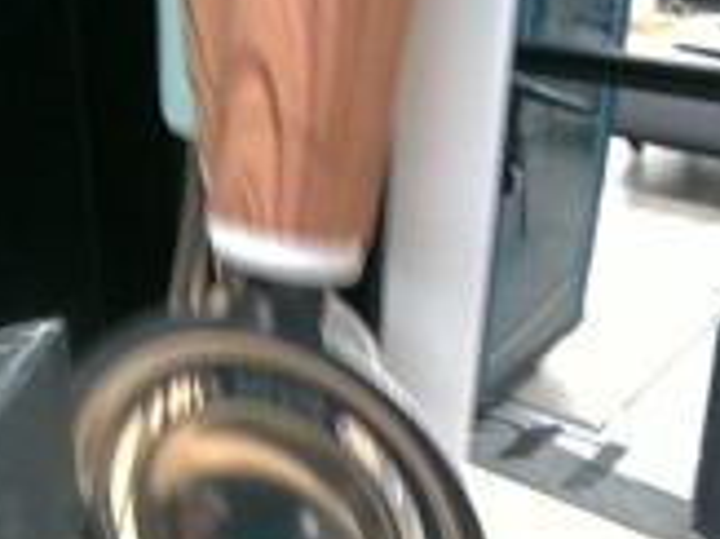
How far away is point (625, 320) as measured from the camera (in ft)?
7.834

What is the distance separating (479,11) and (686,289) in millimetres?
2547

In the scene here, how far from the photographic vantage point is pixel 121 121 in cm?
139.7

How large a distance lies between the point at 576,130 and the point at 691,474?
2.358 ft

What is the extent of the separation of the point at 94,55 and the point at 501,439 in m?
1.033

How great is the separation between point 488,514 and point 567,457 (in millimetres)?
1299

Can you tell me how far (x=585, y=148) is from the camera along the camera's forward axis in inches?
81.47

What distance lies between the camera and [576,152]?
6.649ft

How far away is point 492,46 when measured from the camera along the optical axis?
17.2cm

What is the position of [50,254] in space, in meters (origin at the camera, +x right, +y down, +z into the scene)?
(-0.446, -0.021, 1.381)

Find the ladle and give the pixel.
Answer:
[284,536]

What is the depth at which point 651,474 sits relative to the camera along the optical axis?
5.799ft

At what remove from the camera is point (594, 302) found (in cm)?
247.6

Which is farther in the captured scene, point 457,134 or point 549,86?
point 549,86

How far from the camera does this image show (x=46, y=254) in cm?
137.2

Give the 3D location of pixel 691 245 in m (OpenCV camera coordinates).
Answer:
(0.985, -0.067, 2.900)
